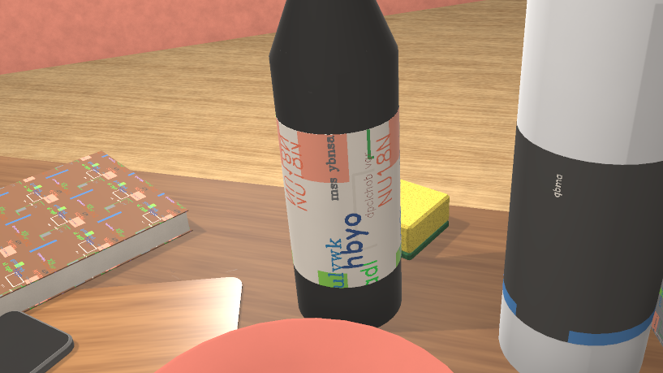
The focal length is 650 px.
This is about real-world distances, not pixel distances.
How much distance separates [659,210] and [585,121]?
6.5 cm

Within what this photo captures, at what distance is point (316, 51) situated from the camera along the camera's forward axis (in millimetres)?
349

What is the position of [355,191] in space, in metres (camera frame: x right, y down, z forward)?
(0.014, 0.003, 0.387)

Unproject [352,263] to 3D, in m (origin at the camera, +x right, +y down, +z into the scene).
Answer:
(0.013, 0.049, 0.413)

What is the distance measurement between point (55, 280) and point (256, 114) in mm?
2254

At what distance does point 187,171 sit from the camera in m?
2.314

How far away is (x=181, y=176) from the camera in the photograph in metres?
0.655

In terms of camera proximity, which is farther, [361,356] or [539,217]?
[361,356]

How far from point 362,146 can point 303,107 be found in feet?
0.134

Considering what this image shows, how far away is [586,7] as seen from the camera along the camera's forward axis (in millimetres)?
280

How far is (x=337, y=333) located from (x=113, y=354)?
6.03 inches

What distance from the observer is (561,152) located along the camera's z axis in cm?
31.7

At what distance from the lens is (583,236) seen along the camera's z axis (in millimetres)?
331

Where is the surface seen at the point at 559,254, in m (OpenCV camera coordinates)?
(0.121, 0.036, 0.343)

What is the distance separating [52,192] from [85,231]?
0.087 metres

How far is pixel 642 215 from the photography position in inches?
12.64

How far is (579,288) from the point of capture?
0.347 m

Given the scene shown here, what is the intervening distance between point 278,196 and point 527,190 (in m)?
0.304

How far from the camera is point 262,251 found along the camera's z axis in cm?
53.3

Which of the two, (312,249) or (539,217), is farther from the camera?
(312,249)
